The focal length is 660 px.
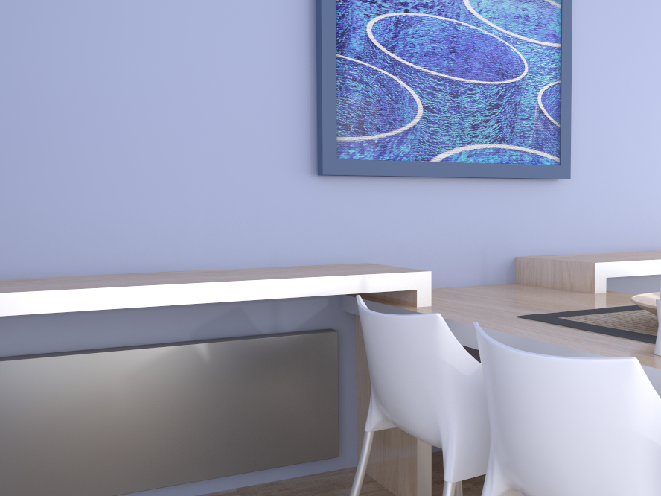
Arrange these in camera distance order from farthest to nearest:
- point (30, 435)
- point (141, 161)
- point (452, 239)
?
point (452, 239)
point (141, 161)
point (30, 435)

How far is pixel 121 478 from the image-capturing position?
7.37 ft

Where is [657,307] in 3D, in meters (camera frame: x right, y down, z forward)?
(0.73, 0.13, 1.48)

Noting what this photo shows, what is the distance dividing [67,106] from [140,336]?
0.83 m

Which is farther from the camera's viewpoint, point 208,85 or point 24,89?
point 208,85

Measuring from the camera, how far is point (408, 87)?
2.68 meters

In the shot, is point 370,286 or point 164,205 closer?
point 370,286

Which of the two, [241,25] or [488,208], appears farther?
[488,208]

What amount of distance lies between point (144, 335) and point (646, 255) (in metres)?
2.26

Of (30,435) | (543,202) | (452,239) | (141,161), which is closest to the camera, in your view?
(30,435)

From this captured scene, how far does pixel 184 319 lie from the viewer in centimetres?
240

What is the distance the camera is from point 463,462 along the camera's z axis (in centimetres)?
167

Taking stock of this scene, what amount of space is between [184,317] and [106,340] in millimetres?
280

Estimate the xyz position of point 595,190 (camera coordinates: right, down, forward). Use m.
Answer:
(1.28, -0.28, 3.23)

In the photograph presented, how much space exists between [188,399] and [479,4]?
1.99 m

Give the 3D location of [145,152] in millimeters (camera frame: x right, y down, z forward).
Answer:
(-653, -338, 2316)

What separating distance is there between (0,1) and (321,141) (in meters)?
1.18

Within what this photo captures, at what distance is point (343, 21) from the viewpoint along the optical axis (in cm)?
255

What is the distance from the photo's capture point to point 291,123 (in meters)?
2.55

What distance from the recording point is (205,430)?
93.2 inches

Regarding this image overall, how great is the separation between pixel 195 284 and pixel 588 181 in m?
2.11

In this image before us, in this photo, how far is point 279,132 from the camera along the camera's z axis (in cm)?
253

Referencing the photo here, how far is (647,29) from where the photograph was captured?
3.33 m
